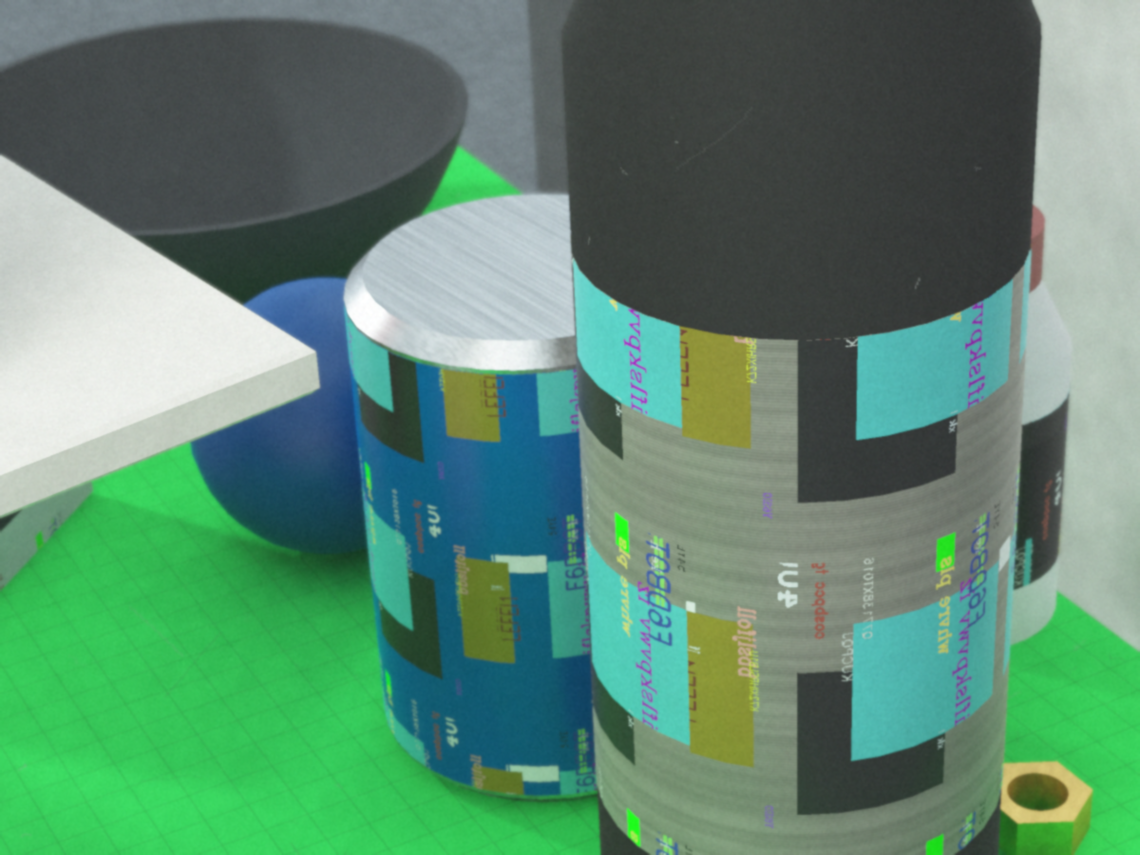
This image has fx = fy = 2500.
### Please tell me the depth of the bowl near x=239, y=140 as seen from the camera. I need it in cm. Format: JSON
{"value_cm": 78.9}

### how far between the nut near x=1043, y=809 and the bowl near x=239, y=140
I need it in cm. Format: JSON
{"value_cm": 38.0}

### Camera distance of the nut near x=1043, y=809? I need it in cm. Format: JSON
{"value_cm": 51.5}

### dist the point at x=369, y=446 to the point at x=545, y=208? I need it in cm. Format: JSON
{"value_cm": 6.4}

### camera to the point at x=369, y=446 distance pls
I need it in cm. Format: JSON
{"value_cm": 50.1}

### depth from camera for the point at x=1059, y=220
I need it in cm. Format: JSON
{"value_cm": 90.9}

